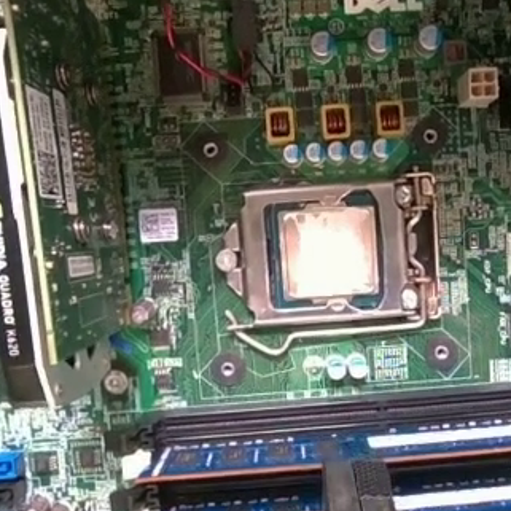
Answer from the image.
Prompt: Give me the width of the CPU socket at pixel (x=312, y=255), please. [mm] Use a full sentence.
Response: A grasp on the CPU socket at pixel (x=312, y=255) requires a jaw opening of about 51 millimetres.

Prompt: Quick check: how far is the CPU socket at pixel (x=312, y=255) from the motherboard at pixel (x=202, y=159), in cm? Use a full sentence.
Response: The segment joining the CPU socket at pixel (x=312, y=255) and the motherboard at pixel (x=202, y=159) has a length of 5.0 centimetres.

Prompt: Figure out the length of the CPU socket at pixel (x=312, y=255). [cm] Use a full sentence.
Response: The maximum extent of the CPU socket at pixel (x=312, y=255) is roughly 7.3 centimetres.

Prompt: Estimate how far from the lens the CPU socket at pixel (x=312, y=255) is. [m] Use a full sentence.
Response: The depth of the CPU socket at pixel (x=312, y=255) is 0.212 metres.

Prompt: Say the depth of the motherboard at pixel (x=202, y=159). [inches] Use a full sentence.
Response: From the lens, the motherboard at pixel (x=202, y=159) is about 8.4 inches away.

